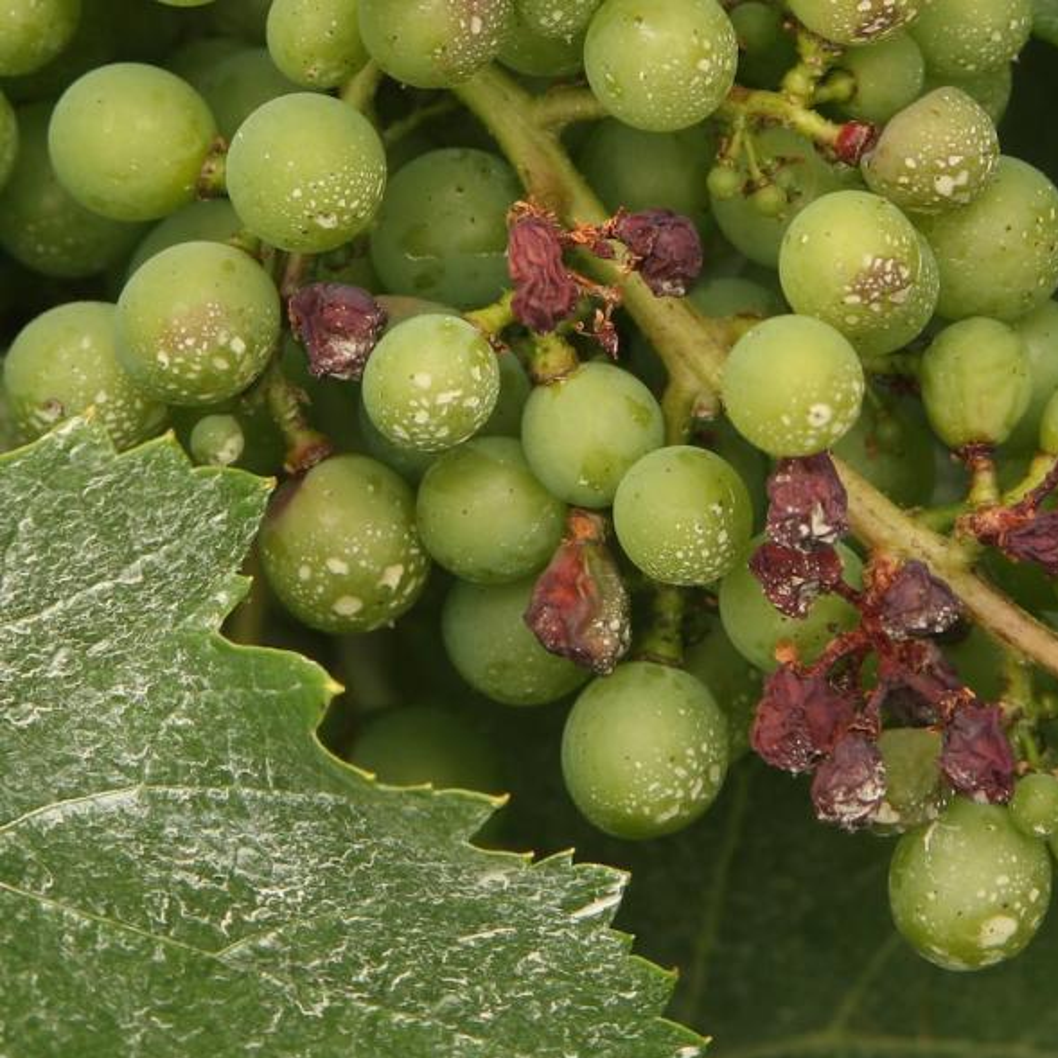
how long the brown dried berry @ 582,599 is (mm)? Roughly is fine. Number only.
12
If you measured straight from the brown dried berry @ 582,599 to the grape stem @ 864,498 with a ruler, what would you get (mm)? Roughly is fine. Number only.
23
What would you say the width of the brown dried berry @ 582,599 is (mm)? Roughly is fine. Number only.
7
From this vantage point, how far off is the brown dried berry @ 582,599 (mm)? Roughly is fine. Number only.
247
